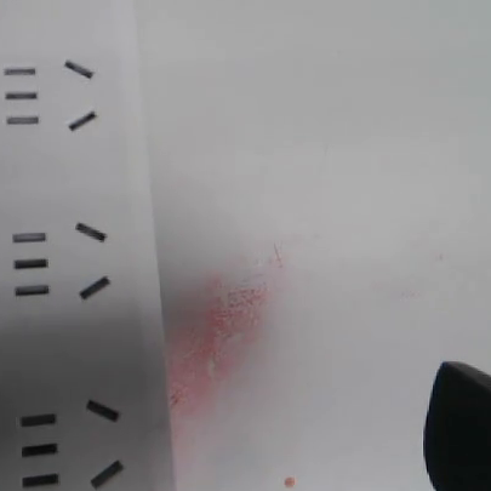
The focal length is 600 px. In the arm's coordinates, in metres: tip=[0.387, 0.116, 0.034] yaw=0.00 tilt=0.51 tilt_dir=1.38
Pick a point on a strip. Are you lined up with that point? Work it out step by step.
Strip: pixel (116, 467)
Going straight down, the gripper lands at: (164, 419)
Error right in the picture: about -0.012 m
Error up in the picture: about -0.009 m
Picture right, in the arm's axes = (cos(yaw), sin(yaw)) = (cos(0.00), sin(0.00)) = (1.000, 0.000)
Picture up, in the arm's axes = (-sin(yaw), cos(yaw)) = (0.000, 1.000)
Move = error right * picture right + error up * picture up = -0.012 * (1.000, 0.000) + (-0.009) * (0.000, 1.000) = (-0.012, -0.009) m
Target = tip + move = (0.387, 0.116) + (-0.012, -0.009) = (0.375, 0.107) m
Length of the move = sqrt((-0.012)^2 + (-0.009)^2) = 0.015 m
Lined up (within 0.02 m)? 0.015 < 0.02, so yes
